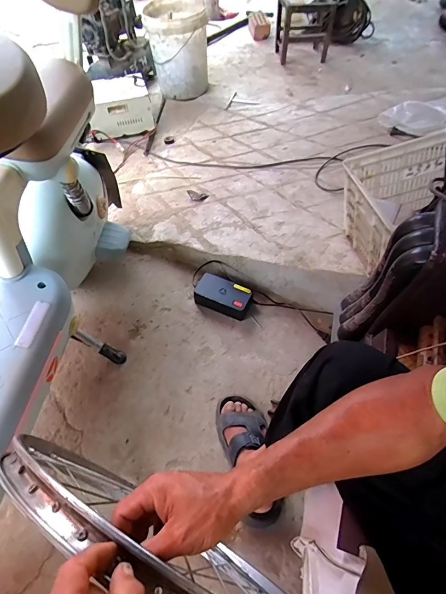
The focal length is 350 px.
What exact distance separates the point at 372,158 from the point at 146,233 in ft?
2.360

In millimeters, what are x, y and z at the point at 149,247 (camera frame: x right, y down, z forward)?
(-245, -165, 1166)

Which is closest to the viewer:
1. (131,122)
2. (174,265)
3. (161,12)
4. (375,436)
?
(375,436)

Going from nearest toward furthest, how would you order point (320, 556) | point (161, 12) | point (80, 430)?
point (320, 556) → point (80, 430) → point (161, 12)

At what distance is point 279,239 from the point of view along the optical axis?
1.059m

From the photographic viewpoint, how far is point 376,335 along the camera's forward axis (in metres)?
0.686

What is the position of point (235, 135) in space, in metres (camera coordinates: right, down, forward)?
(0.054, -0.703, 1.518)

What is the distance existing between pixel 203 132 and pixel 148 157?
271 mm

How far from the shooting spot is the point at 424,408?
34.4 cm

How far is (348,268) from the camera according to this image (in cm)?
92.3

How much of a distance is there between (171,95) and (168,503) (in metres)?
1.901

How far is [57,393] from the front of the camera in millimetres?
898

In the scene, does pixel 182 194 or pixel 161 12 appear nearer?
pixel 182 194

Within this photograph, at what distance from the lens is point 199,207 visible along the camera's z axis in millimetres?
1221

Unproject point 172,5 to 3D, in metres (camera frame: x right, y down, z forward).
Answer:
(-0.241, -1.397, 1.673)

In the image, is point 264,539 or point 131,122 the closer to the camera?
point 264,539

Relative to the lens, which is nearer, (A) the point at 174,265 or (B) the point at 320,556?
(B) the point at 320,556

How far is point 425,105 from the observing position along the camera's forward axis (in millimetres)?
1177

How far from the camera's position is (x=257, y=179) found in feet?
4.169

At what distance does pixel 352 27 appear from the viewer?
2008 mm

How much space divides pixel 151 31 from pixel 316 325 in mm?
1552

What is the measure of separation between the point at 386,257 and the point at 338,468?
0.448 m

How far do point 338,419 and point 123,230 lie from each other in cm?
80.5
